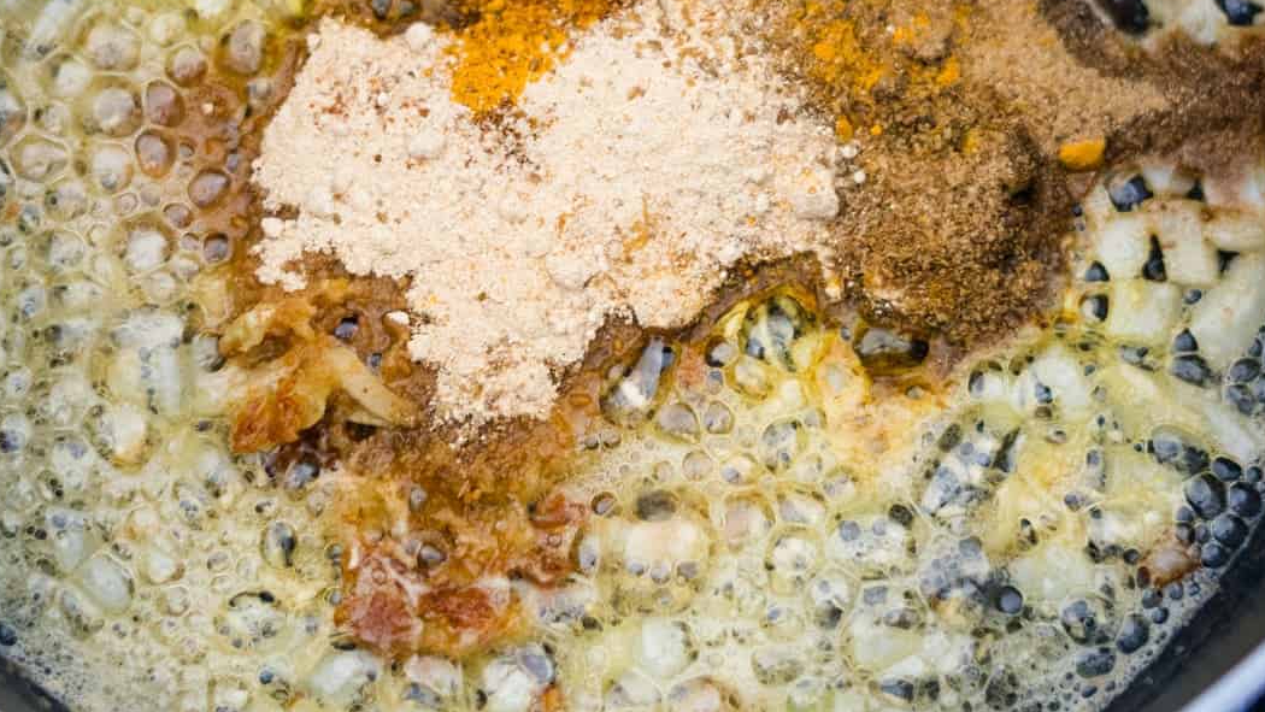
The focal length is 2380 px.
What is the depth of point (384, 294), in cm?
34.7
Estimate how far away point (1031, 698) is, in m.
0.346
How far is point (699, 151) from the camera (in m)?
0.345
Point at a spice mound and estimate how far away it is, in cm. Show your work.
Pixel: (548, 184)
Edge pixels: (266, 219), (852, 149)
Size in the image = sqrt((852 - 266)^2 + (219 - 149)^2) = 590 px
True size ≈ 8.5 cm
Depth = focal length * true size / size in the image = 2380 * 8.5 / 590 = 34.3 cm
